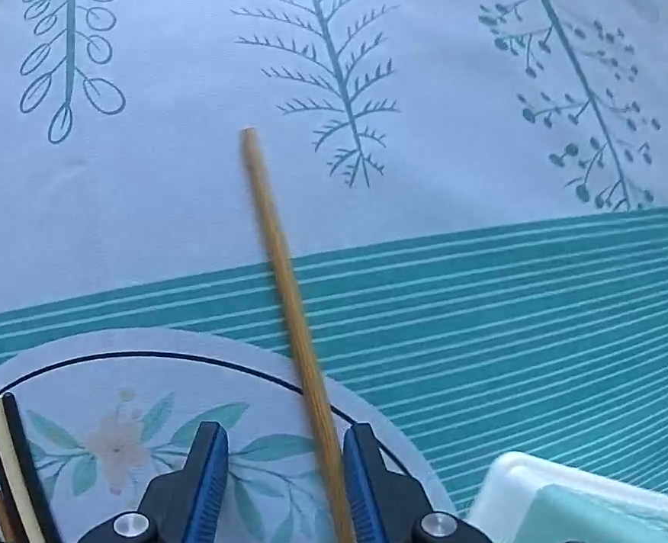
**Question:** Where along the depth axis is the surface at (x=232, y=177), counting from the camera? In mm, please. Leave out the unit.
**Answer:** 129

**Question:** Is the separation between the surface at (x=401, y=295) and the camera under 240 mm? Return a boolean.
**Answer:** True

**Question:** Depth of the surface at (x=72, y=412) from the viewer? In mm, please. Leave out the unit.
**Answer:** 114

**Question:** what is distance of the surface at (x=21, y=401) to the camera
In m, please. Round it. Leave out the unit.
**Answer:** 0.11

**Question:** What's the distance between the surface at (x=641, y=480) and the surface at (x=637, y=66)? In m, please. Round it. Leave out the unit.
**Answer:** 0.18

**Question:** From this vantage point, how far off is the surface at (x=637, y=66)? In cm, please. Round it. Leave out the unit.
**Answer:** 16

